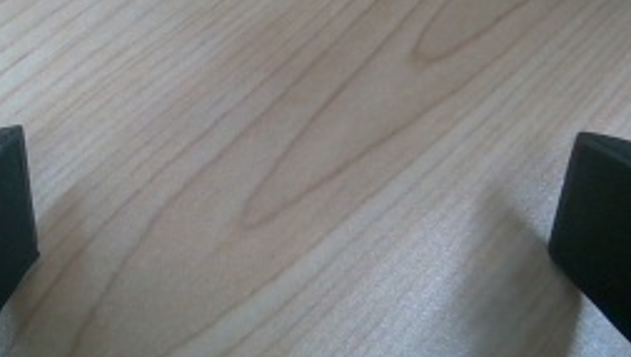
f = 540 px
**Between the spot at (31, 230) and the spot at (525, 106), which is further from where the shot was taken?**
Looks like the spot at (525, 106).

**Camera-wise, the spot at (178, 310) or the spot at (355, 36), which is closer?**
The spot at (178, 310) is closer.

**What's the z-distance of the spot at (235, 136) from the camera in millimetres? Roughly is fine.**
Approximately 104mm.

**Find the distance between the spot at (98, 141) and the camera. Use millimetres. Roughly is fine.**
100mm or so.

